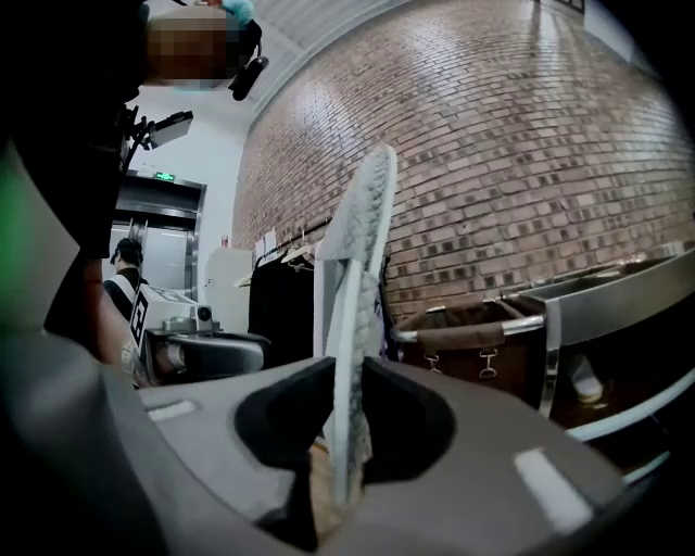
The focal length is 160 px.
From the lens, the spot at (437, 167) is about 65.5 cm away.
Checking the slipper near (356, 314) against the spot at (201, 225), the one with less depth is the slipper near (356, 314).
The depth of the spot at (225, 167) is 227.1 cm.
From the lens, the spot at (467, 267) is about 59.7 cm away.
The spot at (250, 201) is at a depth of 191.7 cm.
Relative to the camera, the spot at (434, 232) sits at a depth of 67.7 cm.
